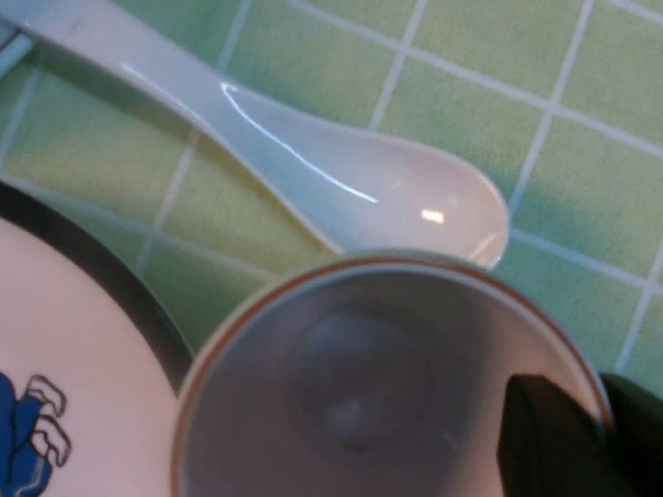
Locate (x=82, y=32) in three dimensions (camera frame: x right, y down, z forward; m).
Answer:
(-0.068, -0.059, 0.174)

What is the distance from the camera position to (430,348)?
149 mm

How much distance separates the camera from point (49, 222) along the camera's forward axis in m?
0.163

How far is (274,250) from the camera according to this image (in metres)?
0.186

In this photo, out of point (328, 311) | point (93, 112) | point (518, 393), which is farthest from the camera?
point (93, 112)

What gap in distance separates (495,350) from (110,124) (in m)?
0.128

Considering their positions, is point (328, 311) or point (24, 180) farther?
point (24, 180)

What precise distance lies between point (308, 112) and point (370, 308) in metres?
0.068

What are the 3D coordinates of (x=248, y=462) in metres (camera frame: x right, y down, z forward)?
(-0.018, 0.046, 0.135)

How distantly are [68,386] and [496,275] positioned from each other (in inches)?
5.01

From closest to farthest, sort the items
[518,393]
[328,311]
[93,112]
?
[518,393]
[328,311]
[93,112]

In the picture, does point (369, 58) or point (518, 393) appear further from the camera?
point (369, 58)

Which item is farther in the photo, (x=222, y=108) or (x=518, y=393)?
(x=222, y=108)

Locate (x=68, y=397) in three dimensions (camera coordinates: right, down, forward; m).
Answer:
(-0.073, 0.041, 0.174)

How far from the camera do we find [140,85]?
17.8 cm

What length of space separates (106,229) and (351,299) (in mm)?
83

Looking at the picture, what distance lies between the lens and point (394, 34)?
0.190 meters

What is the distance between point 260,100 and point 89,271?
6.8 centimetres

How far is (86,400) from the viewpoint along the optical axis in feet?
0.569

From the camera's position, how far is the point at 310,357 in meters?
0.153

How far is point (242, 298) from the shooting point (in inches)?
7.41

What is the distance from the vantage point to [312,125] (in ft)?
0.613

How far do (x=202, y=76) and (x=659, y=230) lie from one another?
0.144 meters
